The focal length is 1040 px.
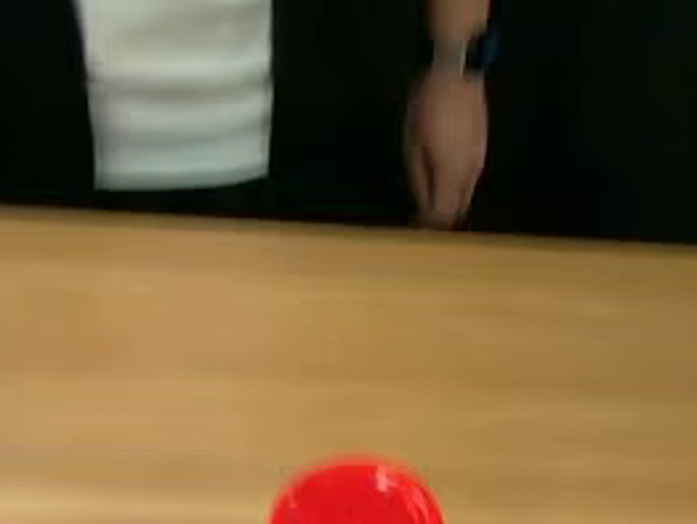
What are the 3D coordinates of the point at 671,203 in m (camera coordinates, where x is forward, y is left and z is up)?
(1.061, -0.340, 0.061)

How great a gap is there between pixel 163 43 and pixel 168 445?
0.877 ft

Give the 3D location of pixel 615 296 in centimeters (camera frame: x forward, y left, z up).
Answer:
(65.1, -17.0, -2.2)

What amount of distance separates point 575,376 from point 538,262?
0.11 metres

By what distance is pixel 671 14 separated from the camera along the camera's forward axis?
92.8 centimetres

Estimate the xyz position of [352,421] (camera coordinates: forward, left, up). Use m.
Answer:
(0.567, -0.004, -0.084)

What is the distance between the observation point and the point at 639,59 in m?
0.96

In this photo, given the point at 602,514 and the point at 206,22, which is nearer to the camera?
the point at 602,514

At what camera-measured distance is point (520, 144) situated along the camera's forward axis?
1.00 metres

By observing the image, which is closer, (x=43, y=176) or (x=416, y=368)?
(x=416, y=368)

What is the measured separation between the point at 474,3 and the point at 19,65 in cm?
30.8

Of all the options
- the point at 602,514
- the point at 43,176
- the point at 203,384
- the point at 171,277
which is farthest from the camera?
the point at 43,176

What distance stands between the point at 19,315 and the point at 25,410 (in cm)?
8.1

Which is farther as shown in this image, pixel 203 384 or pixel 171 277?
pixel 171 277

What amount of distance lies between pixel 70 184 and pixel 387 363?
0.29 m

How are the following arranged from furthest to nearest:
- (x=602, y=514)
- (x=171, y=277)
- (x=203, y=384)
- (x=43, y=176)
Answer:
1. (x=43, y=176)
2. (x=171, y=277)
3. (x=203, y=384)
4. (x=602, y=514)

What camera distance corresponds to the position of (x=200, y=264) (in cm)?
67.4

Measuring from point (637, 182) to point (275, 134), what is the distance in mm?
470

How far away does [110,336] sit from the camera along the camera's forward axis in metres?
0.62

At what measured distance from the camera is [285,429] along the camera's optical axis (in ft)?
1.84

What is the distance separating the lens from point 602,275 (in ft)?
2.19

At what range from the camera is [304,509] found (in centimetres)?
37.8

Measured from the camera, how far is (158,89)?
2.288 feet
